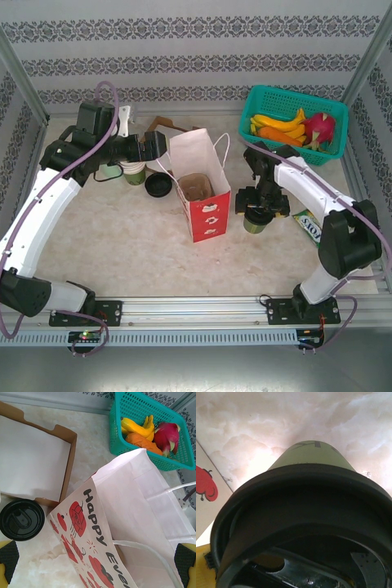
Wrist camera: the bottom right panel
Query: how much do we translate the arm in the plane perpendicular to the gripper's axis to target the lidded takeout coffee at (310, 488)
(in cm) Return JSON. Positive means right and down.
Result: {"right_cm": -0.1, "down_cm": -4.4}
